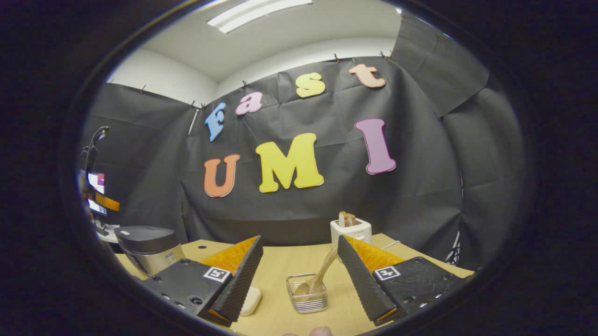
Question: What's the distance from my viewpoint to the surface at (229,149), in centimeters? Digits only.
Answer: 95.3

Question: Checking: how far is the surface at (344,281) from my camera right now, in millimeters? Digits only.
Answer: 351

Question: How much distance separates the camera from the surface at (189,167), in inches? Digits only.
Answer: 40.5

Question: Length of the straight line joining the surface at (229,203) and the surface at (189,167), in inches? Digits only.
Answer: 22.5

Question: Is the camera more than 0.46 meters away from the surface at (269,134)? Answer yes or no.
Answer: yes

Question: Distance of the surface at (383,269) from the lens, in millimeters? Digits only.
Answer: 69

